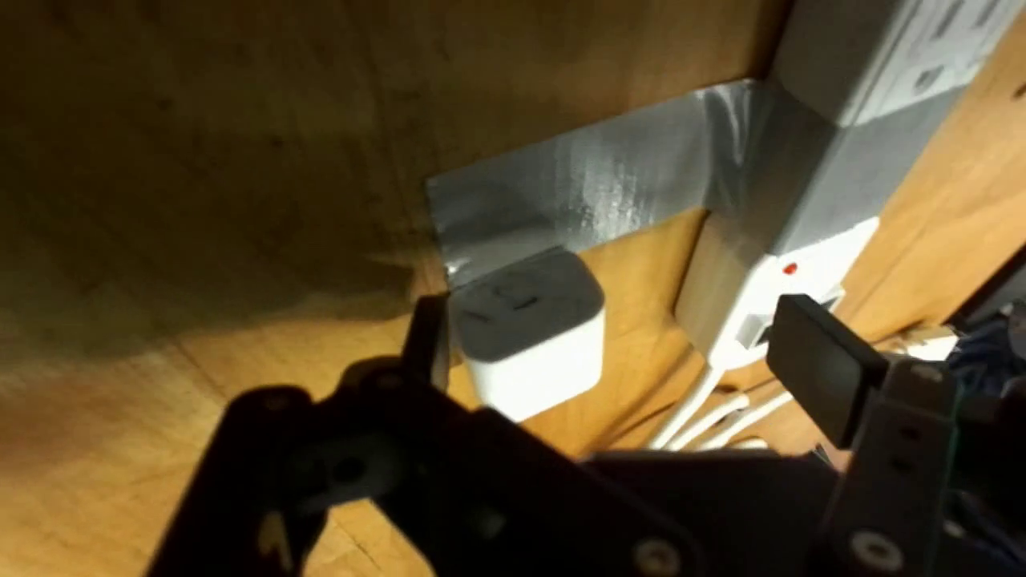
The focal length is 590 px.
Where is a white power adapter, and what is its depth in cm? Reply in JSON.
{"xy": [529, 311], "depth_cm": 15.7}
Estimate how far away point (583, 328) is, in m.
0.155
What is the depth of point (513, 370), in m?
0.155
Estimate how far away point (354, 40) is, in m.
0.102
